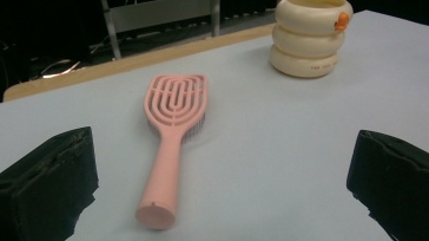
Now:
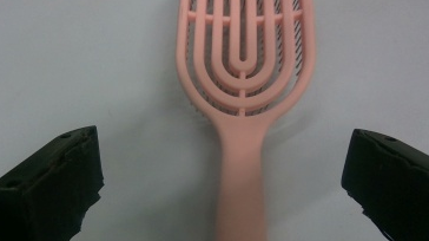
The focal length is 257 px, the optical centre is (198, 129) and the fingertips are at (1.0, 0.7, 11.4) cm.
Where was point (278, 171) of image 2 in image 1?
[193, 161]
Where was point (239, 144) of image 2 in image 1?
[169, 136]
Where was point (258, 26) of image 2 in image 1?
[184, 95]
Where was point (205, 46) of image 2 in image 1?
[158, 101]
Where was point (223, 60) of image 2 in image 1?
[166, 105]
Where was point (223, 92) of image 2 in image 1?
[164, 117]
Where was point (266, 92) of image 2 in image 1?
[185, 116]
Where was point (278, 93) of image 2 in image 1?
[190, 116]
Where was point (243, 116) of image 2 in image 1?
[173, 126]
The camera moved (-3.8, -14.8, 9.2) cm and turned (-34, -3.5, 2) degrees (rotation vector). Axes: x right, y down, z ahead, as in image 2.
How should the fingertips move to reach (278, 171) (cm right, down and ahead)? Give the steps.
In image 1: (193, 161)
Lens distortion: small
With the camera's turn undone = (193, 161) rotated by (34, 3.5, -2) degrees = (208, -2)
Shift in y = -2 − 171 = -173 px
Pixels from centre = -2 − 129 = -131 px
Depth = (focal length × move down − pixels from centre × move ahead) ÷ shift = (257 × (-14.8) − (-131) × 9.2) ÷ (-173) = (-3803.6 − (-1205.2)) ÷ (-173) = -2598.4 ÷ (-173) = 15.0 cm
Right of the camera = (x − centre x) × depth ÷ focal length = (278 − 198) × 15.0 ÷ 257 = 4.7 cm
Down from the camera = (y − centre y) × depth ÷ focal length = (171 − 129) × 15.0 ÷ 257 = 2.5 cm
From the fingertips = (right, down, depth) − fingertips = (4.7, 2.5, 15.0) − (1.0, 0.7, 11.4) = (3.7, 1.8, 3.6) cm
Is that point where the fingertips would close? no
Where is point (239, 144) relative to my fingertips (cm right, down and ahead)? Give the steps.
In image 1: (169, 136)
Lens distortion: small
With the camera's turn undone = (169, 136) rotated by (34, 3.5, -2) degrees = (179, -33)
Shift in y = -33 − 144 = -177 px
Pixels from centre = -33 − 129 = -162 px
Depth = (focal length × move down − pixels from centre × move ahead) ÷ shift = (257 × (-14.8) − (-162) × 9.2) ÷ (-177) = (-3803.6 − (-1490.4)) ÷ (-177) = -2313.2 ÷ (-177) = 13.1 cm
Right of the camera = (x − centre x) × depth ÷ focal length = (239 − 198) × 13.1 ÷ 257 = 2.1 cm
Down from the camera = (y − centre y) × depth ÷ focal length = (144 − 129) × 13.1 ÷ 257 = 0.8 cm
From the fingertips = (right, down, depth) − fingertips = (2.1, 0.8, 13.1) − (1.0, 0.7, 11.4) = (1.1, 0.1, 1.7) cm
Is that point where the fingertips would close? no
